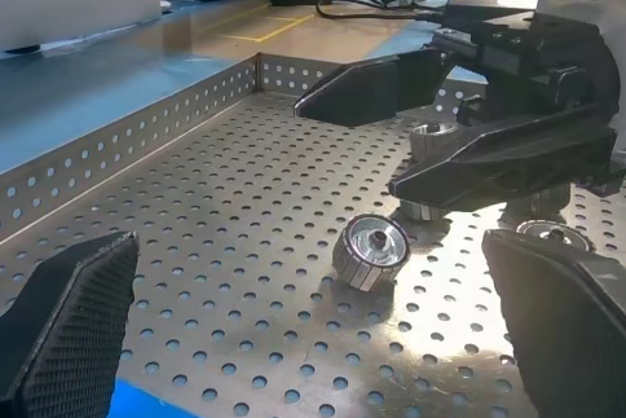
Width of the roller greater than 80mm? -> Nope
Let me know the depth of the roller. I need it in millimetres. -> 255mm
